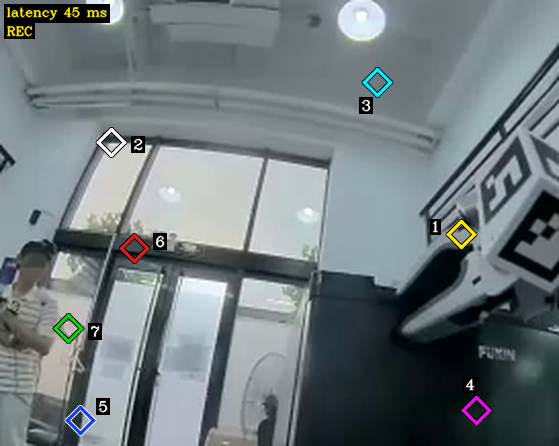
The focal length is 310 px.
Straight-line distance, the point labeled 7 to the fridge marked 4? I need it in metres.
Approx. 4.09 m.
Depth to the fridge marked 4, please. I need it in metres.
Approx. 0.23 m.
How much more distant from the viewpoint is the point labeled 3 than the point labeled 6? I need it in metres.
Approx. 0.82 m.
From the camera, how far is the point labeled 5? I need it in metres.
Approx. 2.70 m.
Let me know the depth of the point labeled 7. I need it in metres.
Approx. 3.16 m.
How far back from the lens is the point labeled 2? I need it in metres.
Approx. 4.64 m.
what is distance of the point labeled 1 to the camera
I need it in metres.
Approx. 0.26 m.
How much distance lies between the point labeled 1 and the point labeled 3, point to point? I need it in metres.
Approx. 4.84 m.
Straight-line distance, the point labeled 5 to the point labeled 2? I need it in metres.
Approx. 3.90 m.
